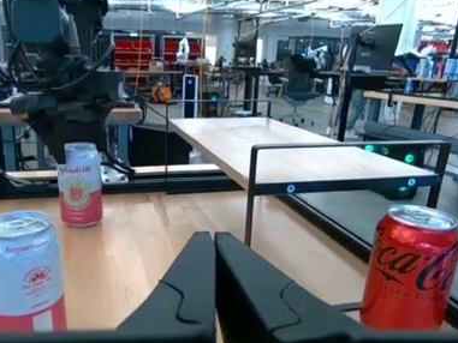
How should I move, left or right, to get my gripper in line with the red can seen at (417,241)? right
Quick one: depth of the red can seen at (417,241) (cm)? 31.3cm
